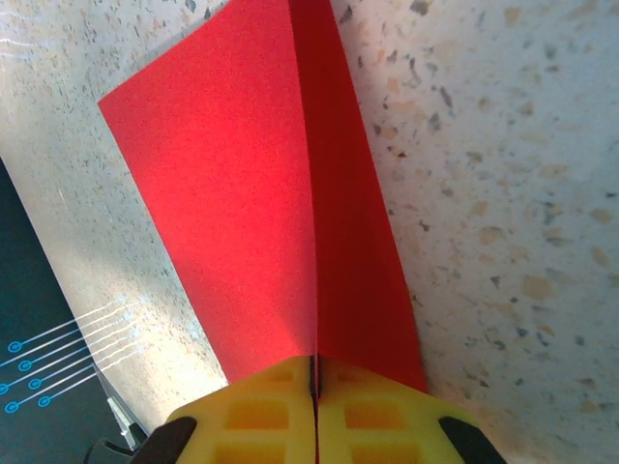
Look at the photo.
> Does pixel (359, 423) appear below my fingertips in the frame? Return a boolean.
true
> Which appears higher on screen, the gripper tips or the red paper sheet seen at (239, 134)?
the red paper sheet seen at (239, 134)
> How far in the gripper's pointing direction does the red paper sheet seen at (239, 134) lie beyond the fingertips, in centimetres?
~2.8 centimetres
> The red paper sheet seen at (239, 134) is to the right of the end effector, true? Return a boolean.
false
